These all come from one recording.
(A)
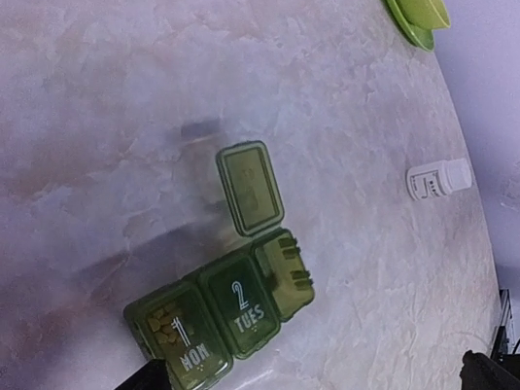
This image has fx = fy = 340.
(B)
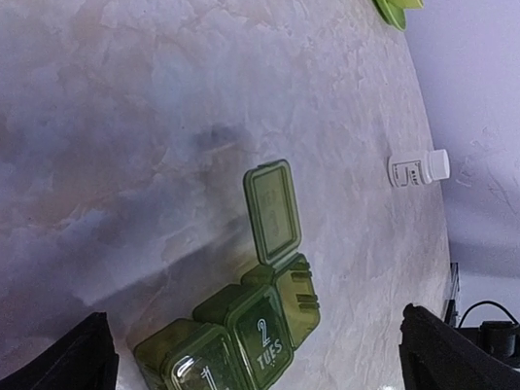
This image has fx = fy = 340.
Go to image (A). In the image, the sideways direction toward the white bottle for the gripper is right.
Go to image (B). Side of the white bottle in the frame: right.
